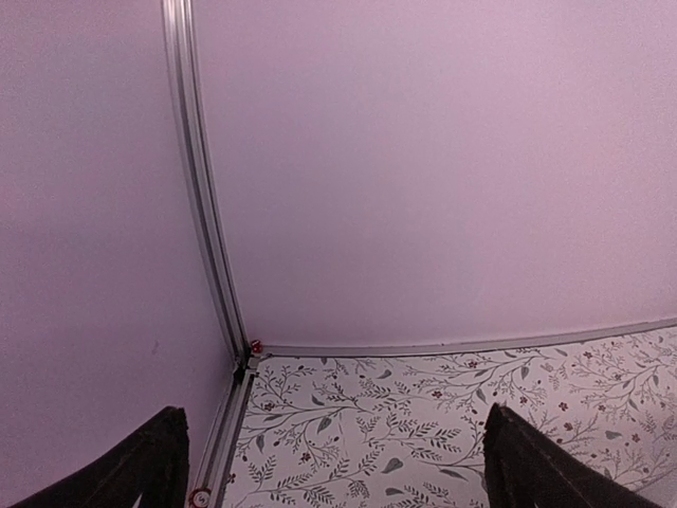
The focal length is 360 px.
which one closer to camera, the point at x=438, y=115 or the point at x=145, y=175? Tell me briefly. the point at x=145, y=175
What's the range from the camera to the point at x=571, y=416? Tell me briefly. Approximately 0.437 m.
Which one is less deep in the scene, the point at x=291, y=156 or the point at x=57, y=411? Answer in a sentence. The nearer one is the point at x=57, y=411.
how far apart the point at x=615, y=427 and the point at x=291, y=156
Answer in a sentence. It comes to 0.647 m.
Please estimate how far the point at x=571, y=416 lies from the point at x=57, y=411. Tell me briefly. roughly 0.649 m
